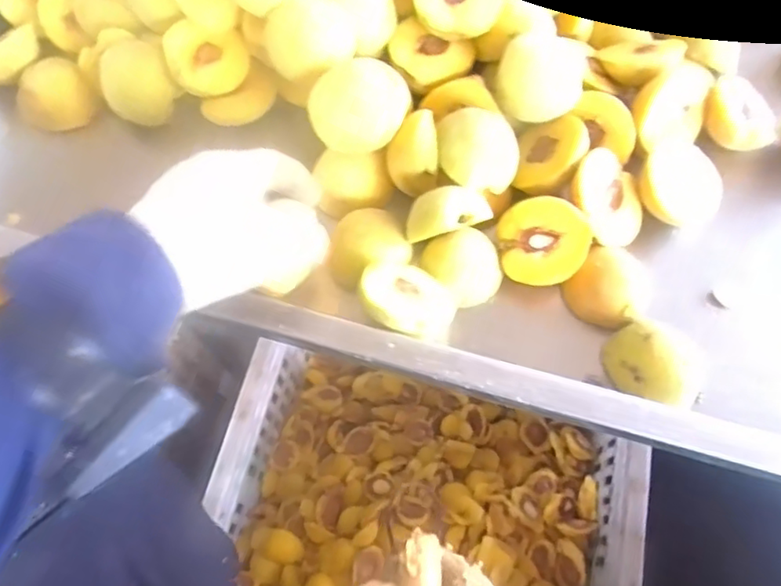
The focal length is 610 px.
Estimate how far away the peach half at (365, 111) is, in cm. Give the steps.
Edges: (306, 104), (412, 104)
Physical size ~ 7.7 cm
Size in pixels = 412 - 306 = 106 px
Distance = focal length * physical size / size in pixels = 610 * 7.7 / 106 = 44.3 cm
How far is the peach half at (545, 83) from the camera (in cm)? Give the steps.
Edges: (494, 79), (583, 79)
Physical size ~ 6.8 cm
Size in pixels = 583 - 494 = 89 px
Distance = focal length * physical size / size in pixels = 610 * 6.8 / 89 = 46.6 cm
